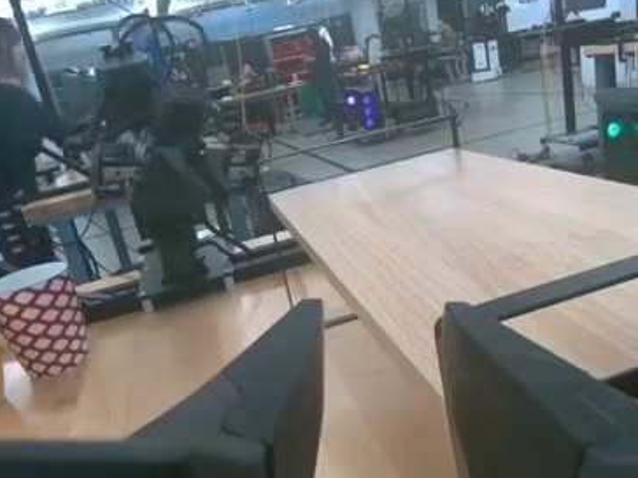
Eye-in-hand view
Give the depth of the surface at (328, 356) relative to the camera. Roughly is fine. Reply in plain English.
Seen from the camera, the surface at (328, 356) lies at a depth of 52 centimetres.
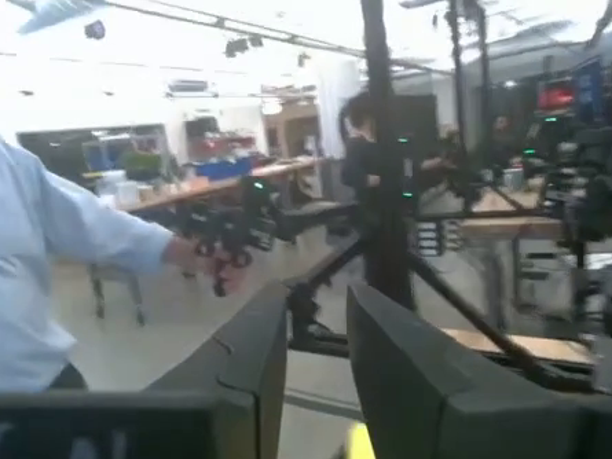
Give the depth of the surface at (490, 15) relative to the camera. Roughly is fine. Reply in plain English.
Seen from the camera, the surface at (490, 15) lies at a depth of 383 centimetres.
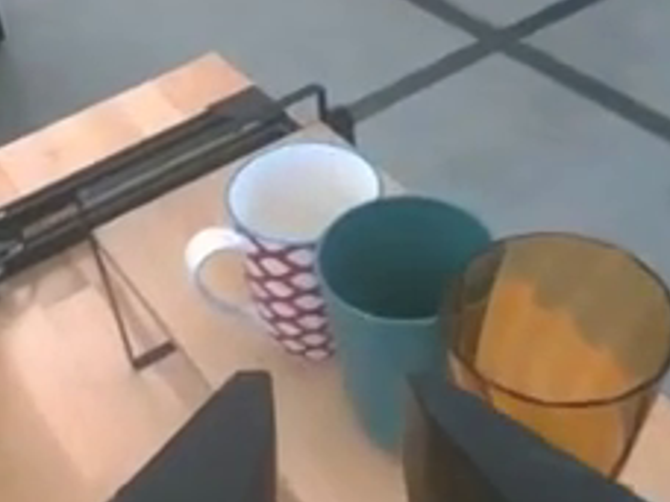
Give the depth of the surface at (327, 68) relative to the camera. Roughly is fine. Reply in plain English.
Seen from the camera, the surface at (327, 68) lies at a depth of 254 centimetres.
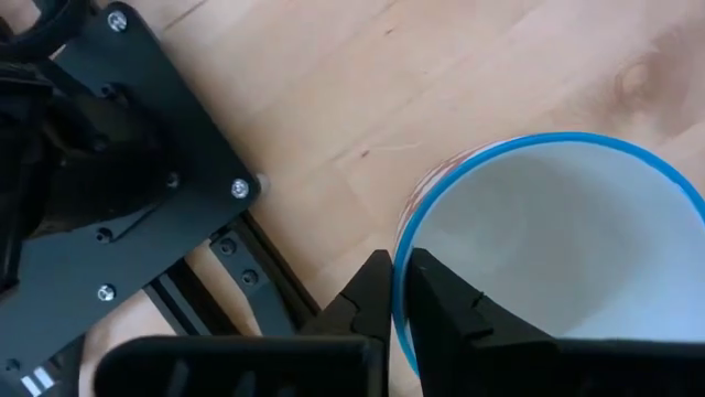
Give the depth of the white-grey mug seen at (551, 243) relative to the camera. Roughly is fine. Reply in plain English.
Seen from the camera, the white-grey mug seen at (551, 243) lies at a depth of 16 centimetres.
